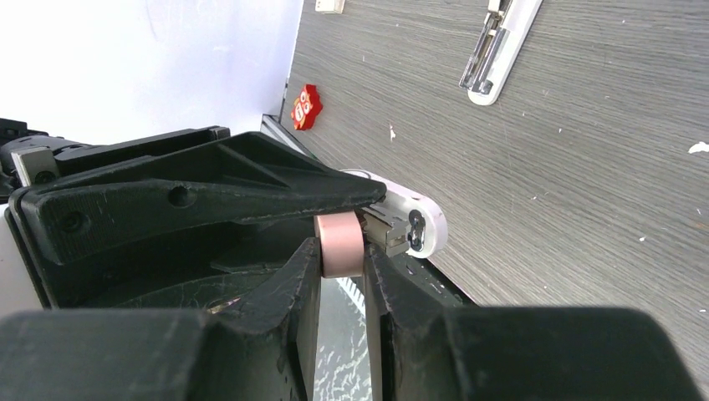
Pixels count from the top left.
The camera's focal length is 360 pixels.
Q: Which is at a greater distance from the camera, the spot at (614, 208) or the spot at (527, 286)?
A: spot at (527, 286)
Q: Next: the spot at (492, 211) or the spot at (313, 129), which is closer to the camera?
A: spot at (492, 211)
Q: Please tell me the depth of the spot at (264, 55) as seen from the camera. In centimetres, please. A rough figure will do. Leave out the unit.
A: 70
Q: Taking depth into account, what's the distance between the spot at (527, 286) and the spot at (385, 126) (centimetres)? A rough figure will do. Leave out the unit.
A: 24
